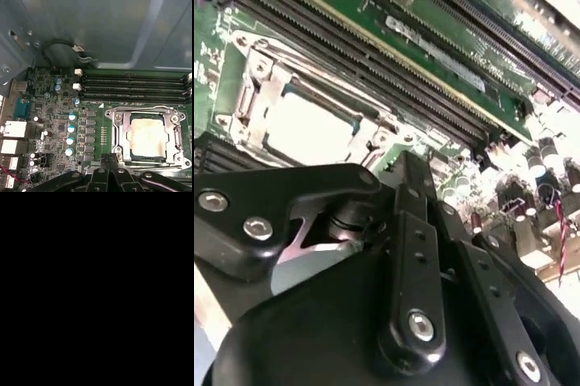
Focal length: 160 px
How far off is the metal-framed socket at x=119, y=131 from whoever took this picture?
approximately 0.190 metres
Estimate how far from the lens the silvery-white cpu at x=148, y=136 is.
approximately 0.185 metres
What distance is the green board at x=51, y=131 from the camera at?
approximately 0.196 metres
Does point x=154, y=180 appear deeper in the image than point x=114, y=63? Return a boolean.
false
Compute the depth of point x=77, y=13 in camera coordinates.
approximately 0.138 metres
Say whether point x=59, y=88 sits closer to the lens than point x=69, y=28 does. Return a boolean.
false
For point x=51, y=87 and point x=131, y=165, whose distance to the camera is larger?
point x=51, y=87
